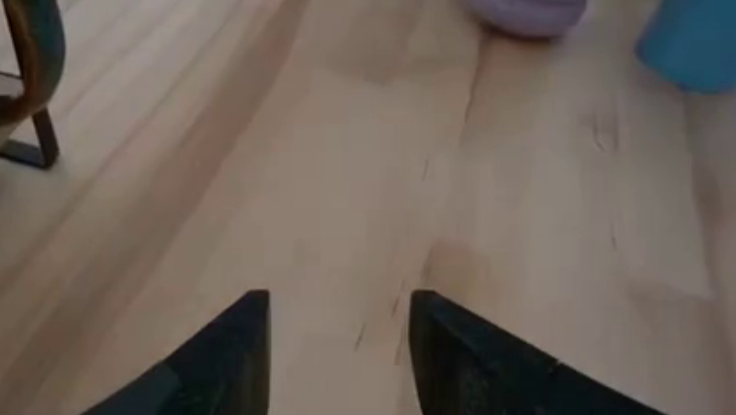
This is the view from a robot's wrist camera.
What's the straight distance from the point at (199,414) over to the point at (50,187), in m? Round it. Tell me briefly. The real-world distance between the point at (199,414) and the point at (50,187) is approximately 0.23 m.
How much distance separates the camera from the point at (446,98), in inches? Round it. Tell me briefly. The point at (446,98) lies at roughly 14 in from the camera.
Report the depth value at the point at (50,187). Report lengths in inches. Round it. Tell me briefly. The point at (50,187) is at a depth of 10 in.
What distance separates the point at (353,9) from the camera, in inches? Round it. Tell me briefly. Measured from the camera, the point at (353,9) is 16 in away.
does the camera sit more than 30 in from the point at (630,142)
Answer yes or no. no
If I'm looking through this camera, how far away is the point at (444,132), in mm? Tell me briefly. From the viewpoint of this photo, the point at (444,132) is 339 mm away.
